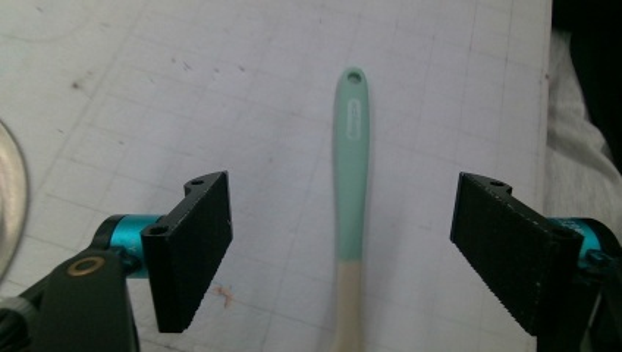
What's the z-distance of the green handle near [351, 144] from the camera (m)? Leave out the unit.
0.168

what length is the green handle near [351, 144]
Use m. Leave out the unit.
0.105

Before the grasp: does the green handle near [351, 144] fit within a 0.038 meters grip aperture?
Yes.

